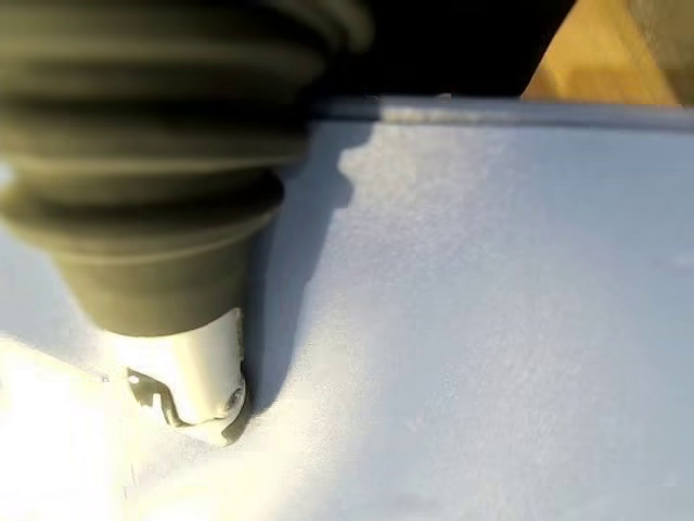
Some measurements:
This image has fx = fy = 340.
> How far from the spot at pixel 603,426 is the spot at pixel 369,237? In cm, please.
8.2 cm.
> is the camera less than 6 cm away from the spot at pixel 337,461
No.
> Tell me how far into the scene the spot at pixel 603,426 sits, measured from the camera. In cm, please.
9.3 cm.
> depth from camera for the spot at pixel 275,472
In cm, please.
11.9 cm.
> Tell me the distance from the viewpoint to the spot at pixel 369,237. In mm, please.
87 mm.
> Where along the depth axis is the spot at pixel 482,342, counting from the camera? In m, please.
0.091 m.
